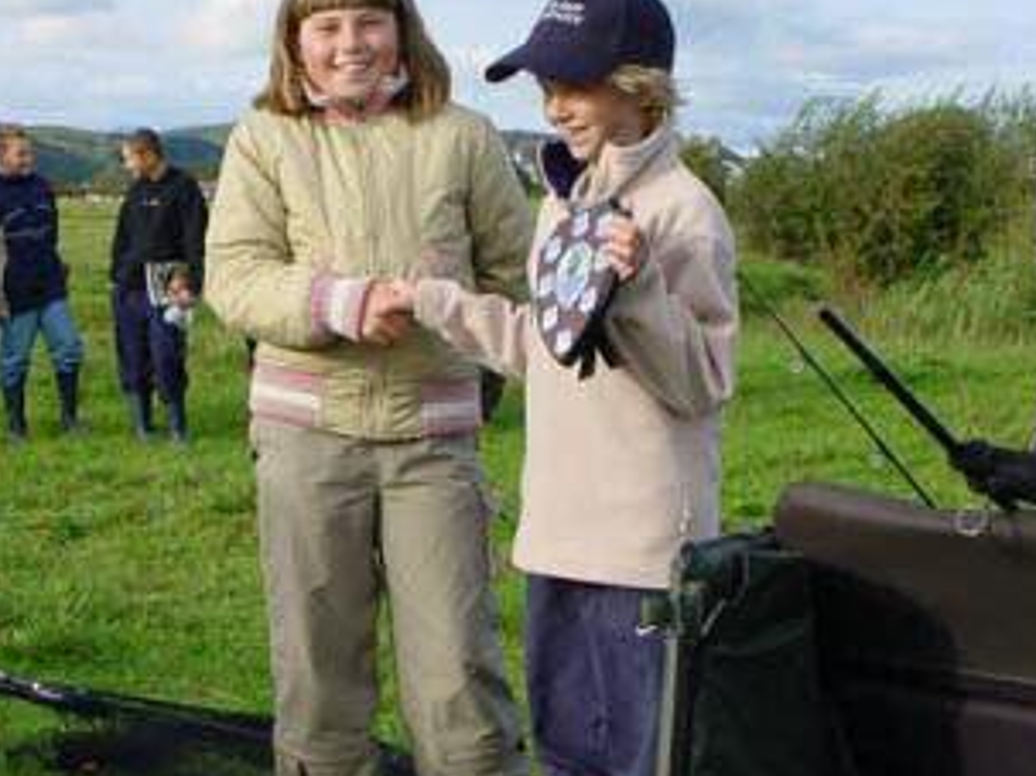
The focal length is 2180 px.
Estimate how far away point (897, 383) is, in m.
3.199
